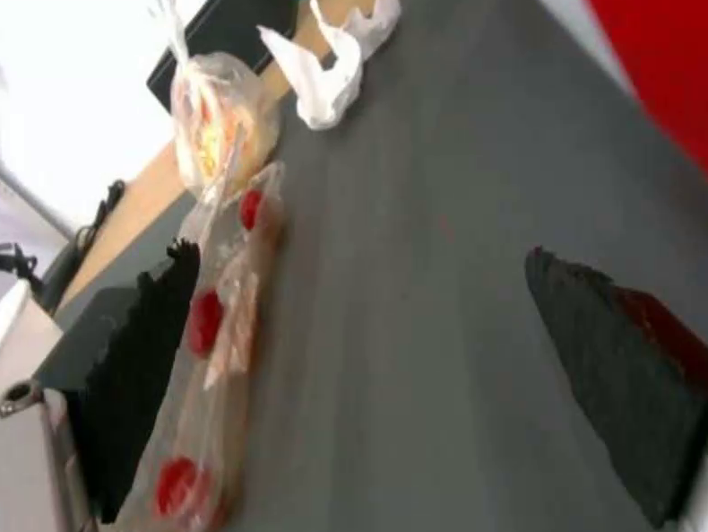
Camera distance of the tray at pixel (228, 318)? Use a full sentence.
Along the camera's viewing axis, the tray at pixel (228, 318) is 0.276 metres out.
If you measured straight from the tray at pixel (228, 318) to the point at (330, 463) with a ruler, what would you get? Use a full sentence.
Between the tray at pixel (228, 318) and the point at (330, 463), the distance is 0.113 metres.
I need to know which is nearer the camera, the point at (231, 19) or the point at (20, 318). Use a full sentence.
Between the point at (231, 19) and the point at (20, 318), the lens is nearest to the point at (20, 318).
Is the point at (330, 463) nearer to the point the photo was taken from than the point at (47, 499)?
Nope.
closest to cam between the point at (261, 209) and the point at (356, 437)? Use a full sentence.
Of the point at (261, 209) and the point at (356, 437), the lower depth value goes to the point at (356, 437).
